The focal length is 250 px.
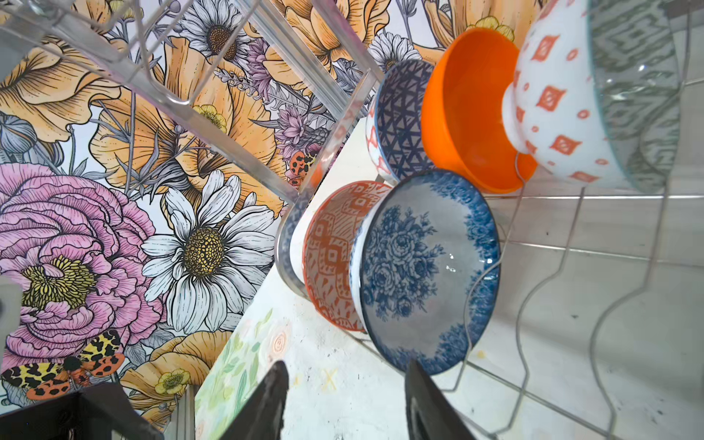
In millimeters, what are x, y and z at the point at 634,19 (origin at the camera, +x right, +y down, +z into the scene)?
(110, -76, 94)

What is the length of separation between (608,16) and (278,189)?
20.8 cm

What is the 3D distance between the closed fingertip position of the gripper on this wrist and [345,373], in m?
0.22

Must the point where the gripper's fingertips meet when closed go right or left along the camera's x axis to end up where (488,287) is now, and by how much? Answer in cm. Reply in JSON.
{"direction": "right", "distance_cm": 10.6}

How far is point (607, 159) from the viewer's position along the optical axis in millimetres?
111

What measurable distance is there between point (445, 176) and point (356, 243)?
0.07m

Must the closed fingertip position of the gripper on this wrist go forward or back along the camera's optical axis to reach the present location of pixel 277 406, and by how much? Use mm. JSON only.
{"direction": "back", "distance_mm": 18}

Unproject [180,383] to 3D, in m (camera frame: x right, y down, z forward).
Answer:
(-0.381, 0.324, 0.568)

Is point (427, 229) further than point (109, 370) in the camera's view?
No

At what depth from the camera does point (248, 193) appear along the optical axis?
0.56 m

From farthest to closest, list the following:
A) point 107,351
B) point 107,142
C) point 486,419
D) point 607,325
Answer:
point 107,351 > point 107,142 > point 486,419 > point 607,325

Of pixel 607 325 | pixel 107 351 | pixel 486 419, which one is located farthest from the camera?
pixel 107 351

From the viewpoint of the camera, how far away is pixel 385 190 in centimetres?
21.3

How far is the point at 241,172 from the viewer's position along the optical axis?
0.55 m

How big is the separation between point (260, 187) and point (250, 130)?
0.389 feet

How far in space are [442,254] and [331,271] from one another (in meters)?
0.10

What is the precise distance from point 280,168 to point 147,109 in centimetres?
25.6

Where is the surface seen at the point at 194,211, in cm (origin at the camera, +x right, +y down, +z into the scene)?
(-31.4, -4.2, 51.5)

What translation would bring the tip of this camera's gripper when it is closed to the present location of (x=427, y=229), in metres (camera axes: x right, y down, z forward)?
(0.067, -0.053, 0.103)

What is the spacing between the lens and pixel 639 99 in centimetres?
9.7

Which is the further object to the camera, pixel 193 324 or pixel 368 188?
pixel 193 324

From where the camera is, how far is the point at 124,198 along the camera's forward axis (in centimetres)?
45.3

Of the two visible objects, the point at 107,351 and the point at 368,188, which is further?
the point at 107,351

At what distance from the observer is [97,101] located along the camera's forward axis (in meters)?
0.41

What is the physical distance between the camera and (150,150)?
1.504ft

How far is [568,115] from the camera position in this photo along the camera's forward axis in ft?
0.37

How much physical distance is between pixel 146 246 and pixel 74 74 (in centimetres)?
28.1
